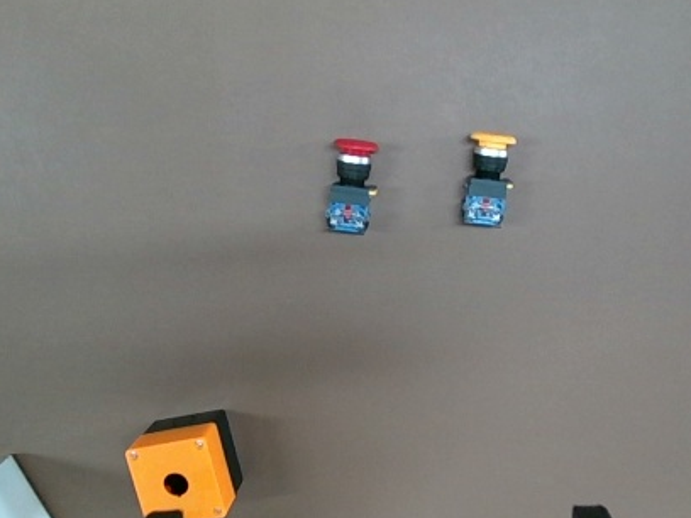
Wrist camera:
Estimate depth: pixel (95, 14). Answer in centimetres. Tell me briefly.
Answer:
Roughly 58.1 cm from the viewpoint.
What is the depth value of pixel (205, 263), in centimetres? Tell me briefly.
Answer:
Depth: 60.8 cm.
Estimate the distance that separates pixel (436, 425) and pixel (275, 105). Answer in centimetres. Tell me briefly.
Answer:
Just about 32.6 cm.
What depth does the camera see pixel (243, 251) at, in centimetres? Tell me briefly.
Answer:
60.3 cm or so.
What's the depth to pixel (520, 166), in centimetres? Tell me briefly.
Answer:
That's 56.4 cm.
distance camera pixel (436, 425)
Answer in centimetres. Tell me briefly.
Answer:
That's 61.3 cm.
